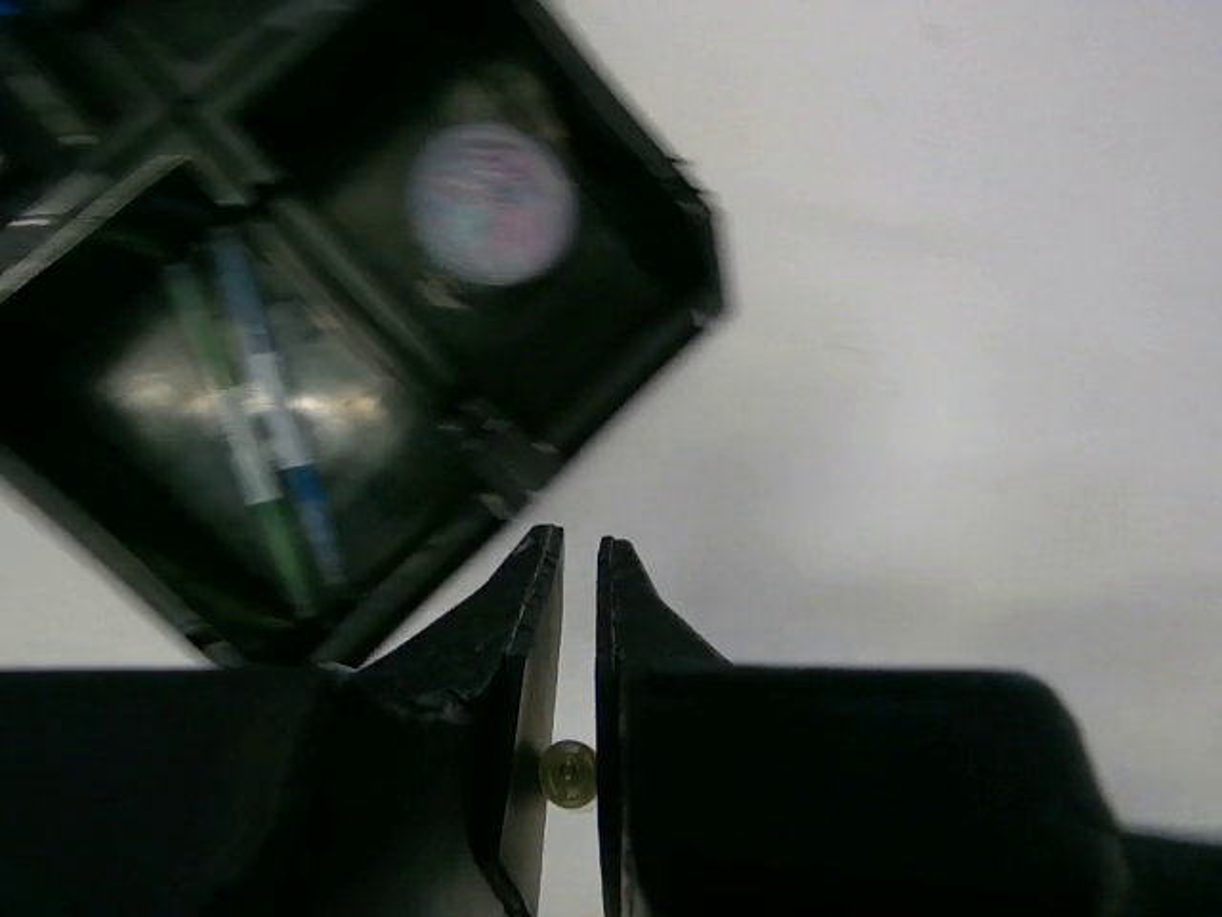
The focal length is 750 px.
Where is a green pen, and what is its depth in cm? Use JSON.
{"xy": [264, 501], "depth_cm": 31.2}
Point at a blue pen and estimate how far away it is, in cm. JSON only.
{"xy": [239, 285], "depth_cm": 30.8}
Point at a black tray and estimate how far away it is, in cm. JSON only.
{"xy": [451, 377], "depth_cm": 26.0}
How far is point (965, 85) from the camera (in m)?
0.391
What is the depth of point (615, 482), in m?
0.360
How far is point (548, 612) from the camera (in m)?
0.100
